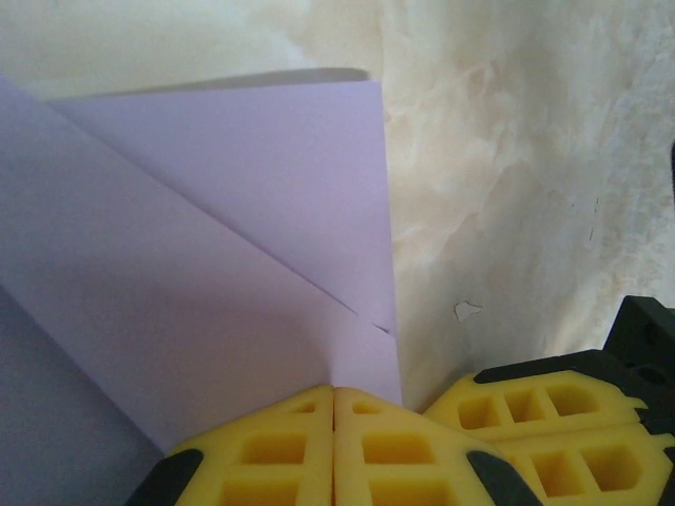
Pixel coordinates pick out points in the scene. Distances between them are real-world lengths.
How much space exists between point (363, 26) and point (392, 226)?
44 millimetres

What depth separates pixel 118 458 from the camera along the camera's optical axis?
65 mm

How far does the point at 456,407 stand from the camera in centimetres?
11.7

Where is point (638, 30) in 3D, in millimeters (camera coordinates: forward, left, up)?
(201, -151, 111)

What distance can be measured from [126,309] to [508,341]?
13.9 cm

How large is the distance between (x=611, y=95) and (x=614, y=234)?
0.078 metres

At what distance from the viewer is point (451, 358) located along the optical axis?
130 millimetres

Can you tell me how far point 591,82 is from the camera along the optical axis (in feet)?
0.564

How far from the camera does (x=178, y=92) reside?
6.3cm

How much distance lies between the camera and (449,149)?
112mm

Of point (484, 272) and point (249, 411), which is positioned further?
point (484, 272)

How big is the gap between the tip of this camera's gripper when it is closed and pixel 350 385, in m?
0.007

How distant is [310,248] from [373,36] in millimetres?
47

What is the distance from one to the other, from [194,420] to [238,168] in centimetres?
4.5

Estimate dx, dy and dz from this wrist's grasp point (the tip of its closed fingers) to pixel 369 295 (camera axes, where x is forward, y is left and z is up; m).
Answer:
(0.005, -0.008, 0.025)

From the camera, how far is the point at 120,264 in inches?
2.40

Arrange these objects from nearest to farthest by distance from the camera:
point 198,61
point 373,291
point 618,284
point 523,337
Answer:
point 198,61
point 373,291
point 523,337
point 618,284

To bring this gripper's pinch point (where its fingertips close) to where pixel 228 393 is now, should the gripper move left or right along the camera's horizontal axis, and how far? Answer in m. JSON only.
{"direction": "left", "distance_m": 0.020}

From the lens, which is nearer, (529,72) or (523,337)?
(529,72)

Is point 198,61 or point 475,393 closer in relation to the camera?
point 198,61

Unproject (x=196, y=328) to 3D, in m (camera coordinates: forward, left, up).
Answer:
(0.070, 0.023, -0.012)

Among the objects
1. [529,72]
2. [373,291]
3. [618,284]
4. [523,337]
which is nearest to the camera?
[373,291]

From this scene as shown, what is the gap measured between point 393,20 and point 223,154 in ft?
0.171

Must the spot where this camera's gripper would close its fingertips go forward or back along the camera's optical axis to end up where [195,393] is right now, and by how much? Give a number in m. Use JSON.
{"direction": "back", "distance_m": 0.022}

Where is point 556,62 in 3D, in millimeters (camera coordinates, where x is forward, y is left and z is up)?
(147, -81, 69)

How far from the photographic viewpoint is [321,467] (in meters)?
0.060

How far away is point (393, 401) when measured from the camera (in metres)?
0.112
